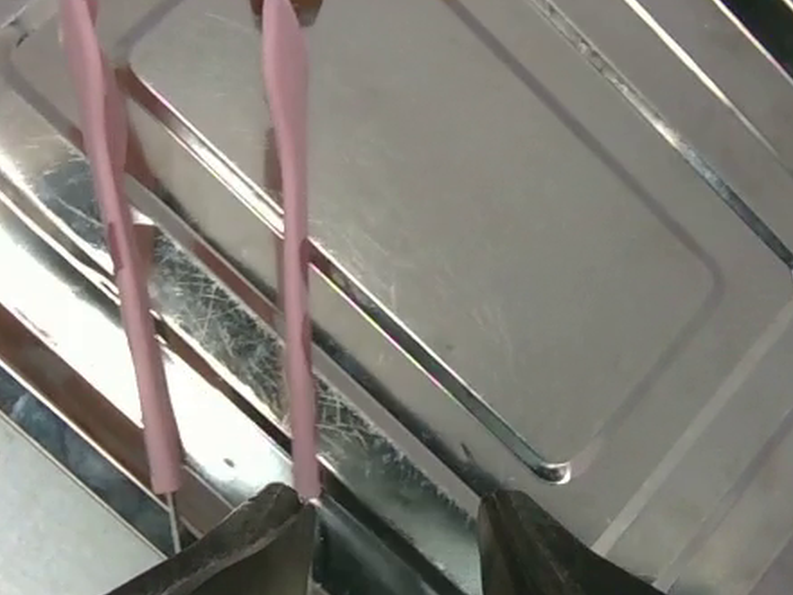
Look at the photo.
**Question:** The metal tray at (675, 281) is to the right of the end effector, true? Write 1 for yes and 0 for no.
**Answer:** 1

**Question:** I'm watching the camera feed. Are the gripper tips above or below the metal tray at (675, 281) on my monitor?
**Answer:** The gripper tips appear below the metal tray at (675, 281) in the camera image.

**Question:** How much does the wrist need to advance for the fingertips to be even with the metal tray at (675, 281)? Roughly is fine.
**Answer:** It's 0.10 metres.

